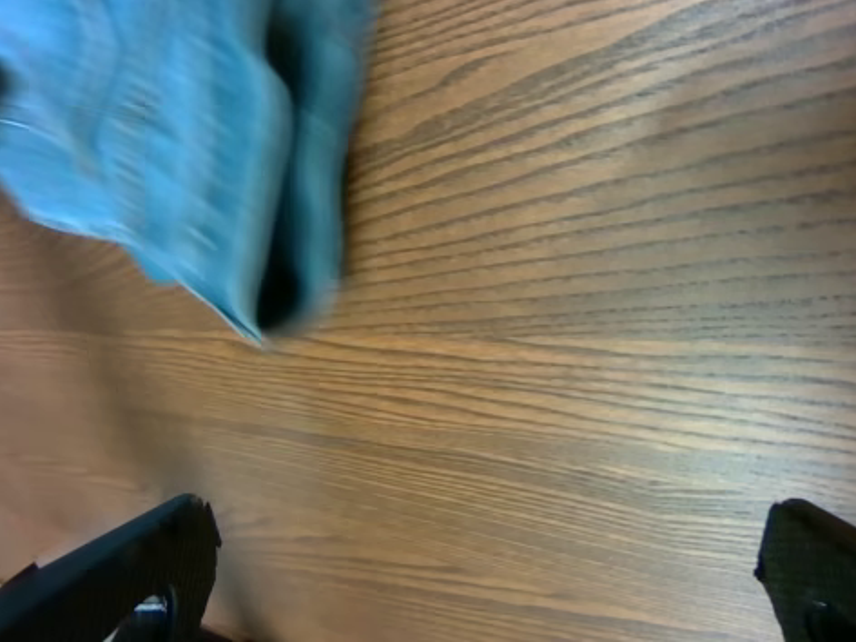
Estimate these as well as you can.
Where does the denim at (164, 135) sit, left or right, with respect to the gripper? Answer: Left, I think.
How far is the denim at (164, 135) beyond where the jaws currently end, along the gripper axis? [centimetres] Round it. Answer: I'd say 21 cm.
